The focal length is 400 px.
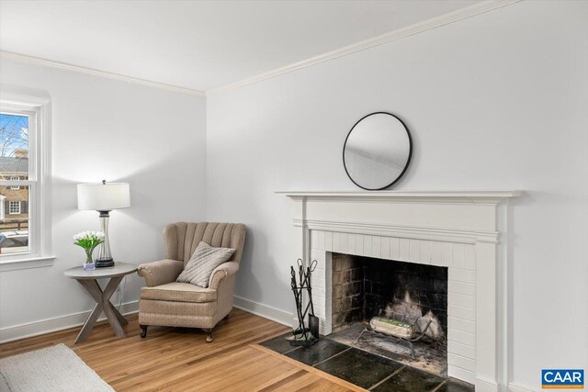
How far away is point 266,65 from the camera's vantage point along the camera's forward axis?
3.84m

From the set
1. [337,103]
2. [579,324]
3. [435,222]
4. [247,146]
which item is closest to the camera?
[579,324]

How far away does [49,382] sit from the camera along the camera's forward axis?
8.99ft

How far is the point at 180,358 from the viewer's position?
312 centimetres

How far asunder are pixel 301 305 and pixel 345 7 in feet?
8.01

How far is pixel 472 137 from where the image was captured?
2.70m

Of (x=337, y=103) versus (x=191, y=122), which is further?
(x=191, y=122)

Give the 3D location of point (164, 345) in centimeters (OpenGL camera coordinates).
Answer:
(-108, -126, -338)

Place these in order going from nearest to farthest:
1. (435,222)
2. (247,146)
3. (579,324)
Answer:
(579,324) < (435,222) < (247,146)

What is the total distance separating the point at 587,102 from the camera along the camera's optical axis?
7.41 feet

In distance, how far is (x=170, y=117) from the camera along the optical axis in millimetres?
4566

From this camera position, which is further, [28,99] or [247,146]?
[247,146]

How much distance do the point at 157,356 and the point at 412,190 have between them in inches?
92.6

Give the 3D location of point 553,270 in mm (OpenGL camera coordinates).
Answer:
(1524, -437, -2369)

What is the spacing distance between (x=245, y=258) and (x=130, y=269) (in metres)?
1.20

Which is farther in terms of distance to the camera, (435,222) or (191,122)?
(191,122)

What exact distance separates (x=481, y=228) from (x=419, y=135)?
0.81 meters

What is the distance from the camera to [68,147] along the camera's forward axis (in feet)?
12.6

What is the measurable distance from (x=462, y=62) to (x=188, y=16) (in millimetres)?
1900

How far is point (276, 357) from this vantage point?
10.3 ft

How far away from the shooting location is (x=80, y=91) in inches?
154

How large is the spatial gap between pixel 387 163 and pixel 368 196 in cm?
28

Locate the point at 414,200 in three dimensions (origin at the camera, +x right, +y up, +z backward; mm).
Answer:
(865, -33, -2889)
